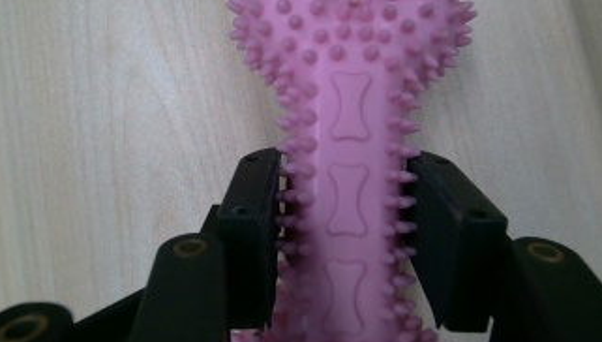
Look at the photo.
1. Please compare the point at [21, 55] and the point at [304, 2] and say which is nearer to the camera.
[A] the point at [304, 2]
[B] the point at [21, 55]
[A]
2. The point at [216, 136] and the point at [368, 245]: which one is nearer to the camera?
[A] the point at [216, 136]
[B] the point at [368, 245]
[B]
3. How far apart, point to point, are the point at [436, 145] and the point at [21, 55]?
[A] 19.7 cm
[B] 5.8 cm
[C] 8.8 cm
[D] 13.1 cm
[D]
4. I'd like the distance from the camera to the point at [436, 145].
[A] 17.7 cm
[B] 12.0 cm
[B]
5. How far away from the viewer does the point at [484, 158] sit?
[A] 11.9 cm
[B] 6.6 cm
[A]
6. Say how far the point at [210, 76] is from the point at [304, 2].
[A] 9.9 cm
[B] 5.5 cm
[B]
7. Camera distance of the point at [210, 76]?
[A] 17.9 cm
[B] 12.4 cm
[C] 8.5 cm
[B]
